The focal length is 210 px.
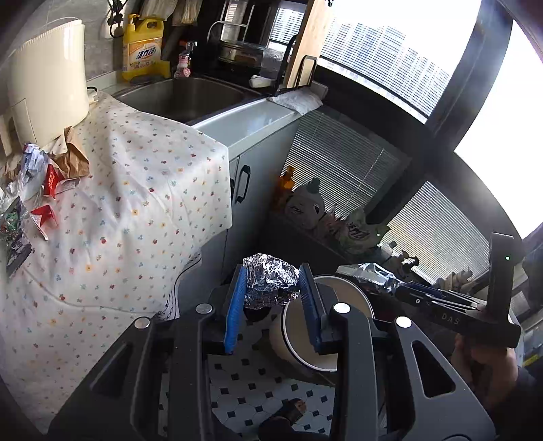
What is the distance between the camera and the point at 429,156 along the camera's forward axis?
1.887 feet

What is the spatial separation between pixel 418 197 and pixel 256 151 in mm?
677

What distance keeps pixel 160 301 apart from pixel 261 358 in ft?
2.725

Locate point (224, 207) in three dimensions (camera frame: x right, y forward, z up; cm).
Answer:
(-8.6, 38.3, 1.8)

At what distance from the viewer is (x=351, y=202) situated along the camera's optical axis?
0.888 metres

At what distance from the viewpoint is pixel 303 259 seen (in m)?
1.088

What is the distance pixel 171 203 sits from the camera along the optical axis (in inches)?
9.96

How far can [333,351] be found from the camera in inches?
2.47

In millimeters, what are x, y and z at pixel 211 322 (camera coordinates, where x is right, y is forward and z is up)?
(-23, 71, -41)

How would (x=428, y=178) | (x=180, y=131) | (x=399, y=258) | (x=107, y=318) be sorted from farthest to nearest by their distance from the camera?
(x=399, y=258)
(x=428, y=178)
(x=180, y=131)
(x=107, y=318)

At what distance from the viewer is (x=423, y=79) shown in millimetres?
452

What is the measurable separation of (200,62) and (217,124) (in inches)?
15.24

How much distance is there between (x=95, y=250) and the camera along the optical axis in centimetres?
16.6

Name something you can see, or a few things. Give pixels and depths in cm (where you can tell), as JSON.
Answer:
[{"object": "round white bin", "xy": [300, 334]}, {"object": "white cloth", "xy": [128, 190], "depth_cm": 21.5}, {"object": "steel sink", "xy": [183, 94], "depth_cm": 55.6}, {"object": "smooth cream cylindrical appliance", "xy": [47, 78]}, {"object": "yellow detergent jug", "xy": [144, 47]}]

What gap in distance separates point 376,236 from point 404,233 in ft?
0.521

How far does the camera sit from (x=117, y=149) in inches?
9.69

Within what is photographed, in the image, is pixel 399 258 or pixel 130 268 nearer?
pixel 130 268

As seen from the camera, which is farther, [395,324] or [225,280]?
[225,280]
